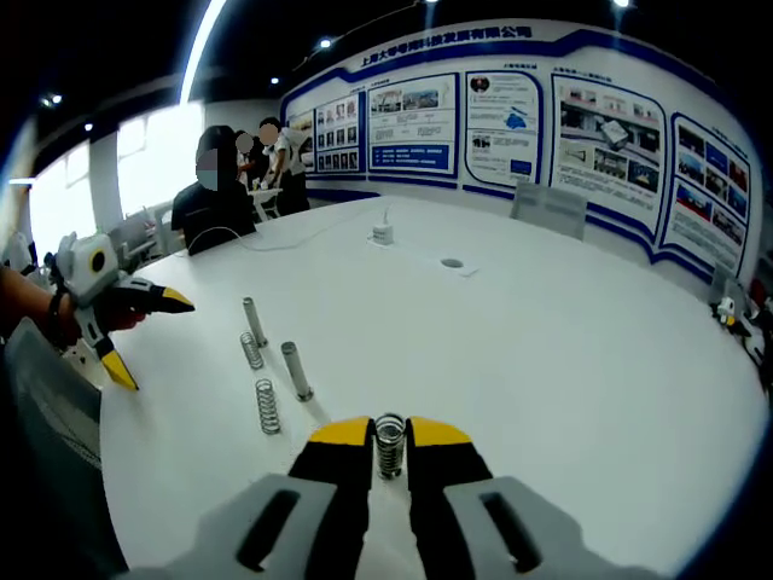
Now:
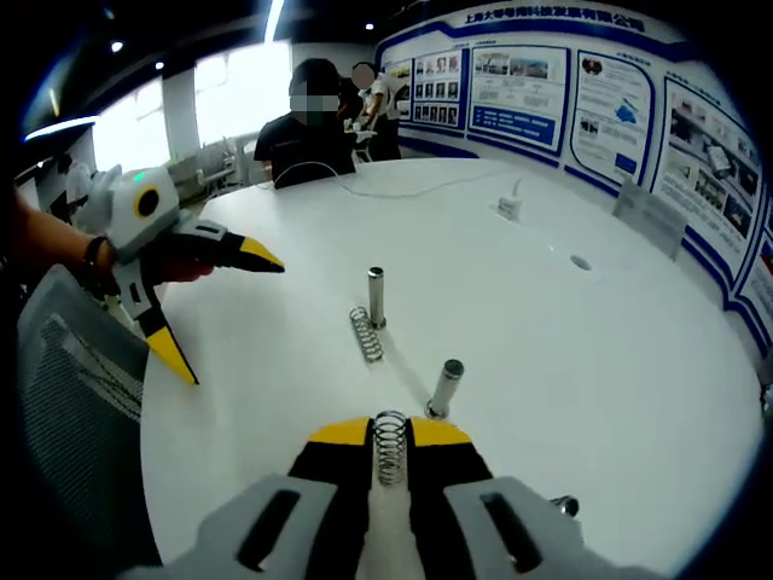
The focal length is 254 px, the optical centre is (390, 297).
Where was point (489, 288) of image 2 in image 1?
[355, 301]
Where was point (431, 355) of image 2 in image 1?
[303, 357]
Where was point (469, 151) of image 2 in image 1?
[371, 192]
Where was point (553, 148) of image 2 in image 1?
[450, 171]
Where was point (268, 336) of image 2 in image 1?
[188, 365]
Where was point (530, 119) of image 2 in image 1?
[425, 148]
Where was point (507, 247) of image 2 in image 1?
[378, 267]
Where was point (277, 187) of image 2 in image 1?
[190, 254]
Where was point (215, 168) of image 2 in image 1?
[138, 241]
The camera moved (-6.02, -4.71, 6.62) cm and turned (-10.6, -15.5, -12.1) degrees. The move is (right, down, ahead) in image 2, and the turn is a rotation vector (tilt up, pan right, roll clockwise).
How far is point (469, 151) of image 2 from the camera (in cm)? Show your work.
Match in image 1: (371, 192)
Lens distortion: too large to triangulate
Depth by eye ~ 250.8 cm
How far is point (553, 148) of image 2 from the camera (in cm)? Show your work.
Match in image 1: (450, 171)
Lens distortion: too large to triangulate
Depth by eye ~ 157.4 cm
